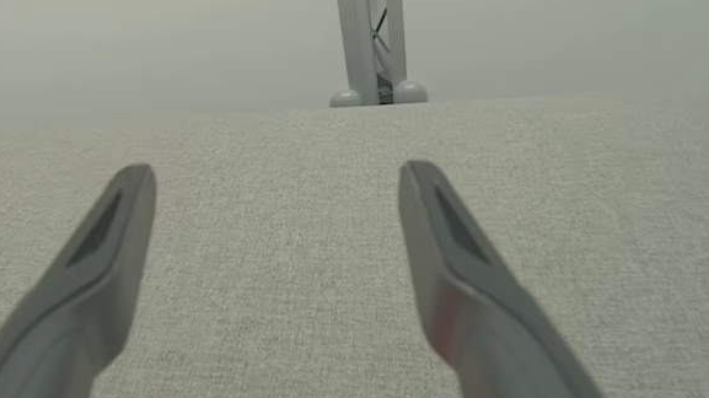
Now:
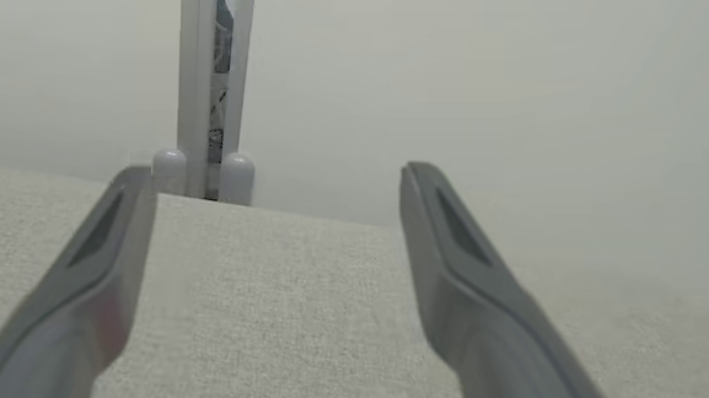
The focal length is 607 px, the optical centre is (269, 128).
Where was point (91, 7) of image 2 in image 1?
out of view
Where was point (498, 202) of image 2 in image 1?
[688, 68]
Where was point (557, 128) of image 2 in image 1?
out of view
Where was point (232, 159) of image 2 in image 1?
[403, 87]
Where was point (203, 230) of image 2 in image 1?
[420, 116]
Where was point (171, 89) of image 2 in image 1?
[334, 32]
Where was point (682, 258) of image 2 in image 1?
out of view
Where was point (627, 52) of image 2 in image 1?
out of view
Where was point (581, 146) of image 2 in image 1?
out of view
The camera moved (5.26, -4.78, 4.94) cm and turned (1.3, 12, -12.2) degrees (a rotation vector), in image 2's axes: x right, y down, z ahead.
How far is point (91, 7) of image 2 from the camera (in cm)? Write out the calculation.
Same point in image 1: out of view, so can't triangulate
Depth by eye ≈ 60.6 cm
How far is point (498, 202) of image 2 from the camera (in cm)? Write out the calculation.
Same point in image 1: (688, 68)
Lens distortion: small
With the camera's turn undone = (688, 68) rotated by (-1.3, -12, 12.2) degrees = (524, 155)
Disparity in y = 155 - 202 = -47 px
Pixels from centre = 155 - 128 = 27 px
Depth = (focal length * move down - pixels from centre * move ahead) / disparity = (607 * (-4.78) - 27 * 4.94) / (-47) = (-2901.46 - 133.38) / (-47) = -3034.84 / (-47) = 64.6 cm
